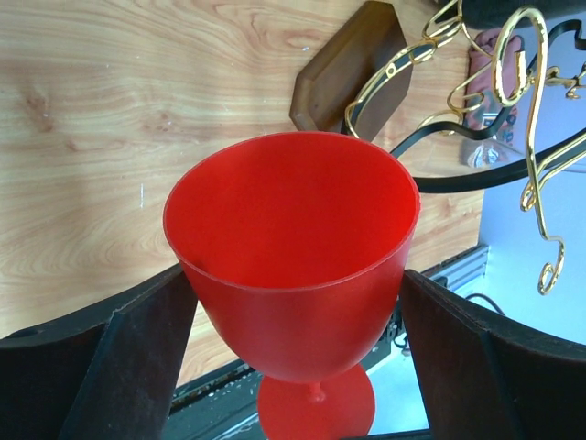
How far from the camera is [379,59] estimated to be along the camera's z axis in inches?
18.05

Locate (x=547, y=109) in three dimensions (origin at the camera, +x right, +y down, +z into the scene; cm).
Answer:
(49.6, -22.7, 70.5)

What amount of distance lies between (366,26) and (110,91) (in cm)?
30.8

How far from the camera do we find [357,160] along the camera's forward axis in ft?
0.475

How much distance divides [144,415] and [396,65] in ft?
1.477

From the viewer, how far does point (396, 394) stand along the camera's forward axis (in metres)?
0.714

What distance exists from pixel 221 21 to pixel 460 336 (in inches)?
13.42

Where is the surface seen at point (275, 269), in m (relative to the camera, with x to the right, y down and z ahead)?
(-0.011, 0.023, 0.173)

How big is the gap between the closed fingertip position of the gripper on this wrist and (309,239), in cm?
2.5

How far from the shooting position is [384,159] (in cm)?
13.3

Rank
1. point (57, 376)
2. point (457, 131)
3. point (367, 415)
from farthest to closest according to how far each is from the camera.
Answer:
1. point (457, 131)
2. point (367, 415)
3. point (57, 376)

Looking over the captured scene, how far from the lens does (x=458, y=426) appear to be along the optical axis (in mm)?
89

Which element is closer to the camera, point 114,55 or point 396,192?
point 396,192

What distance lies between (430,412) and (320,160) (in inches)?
3.98

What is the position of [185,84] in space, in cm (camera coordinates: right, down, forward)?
(-10.2, -12.5, 32.1)

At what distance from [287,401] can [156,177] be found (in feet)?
0.725

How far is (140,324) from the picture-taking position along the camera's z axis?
94 mm

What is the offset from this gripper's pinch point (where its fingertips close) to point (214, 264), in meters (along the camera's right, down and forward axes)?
(-0.034, -0.001, -0.001)

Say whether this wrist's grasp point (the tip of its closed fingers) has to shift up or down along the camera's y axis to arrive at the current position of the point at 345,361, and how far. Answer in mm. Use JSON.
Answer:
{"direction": "down", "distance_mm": 31}

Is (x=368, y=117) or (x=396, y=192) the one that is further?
(x=368, y=117)

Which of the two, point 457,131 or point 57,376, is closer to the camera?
point 57,376

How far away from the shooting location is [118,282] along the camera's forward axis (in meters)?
0.320

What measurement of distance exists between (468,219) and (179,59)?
0.667m

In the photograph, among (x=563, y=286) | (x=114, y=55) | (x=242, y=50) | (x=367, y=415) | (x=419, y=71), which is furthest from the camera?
(x=563, y=286)

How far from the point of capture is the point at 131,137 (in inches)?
11.84

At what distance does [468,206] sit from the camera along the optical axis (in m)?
0.751

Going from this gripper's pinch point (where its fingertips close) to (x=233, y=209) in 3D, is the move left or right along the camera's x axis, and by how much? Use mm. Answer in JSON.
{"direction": "left", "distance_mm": 27}
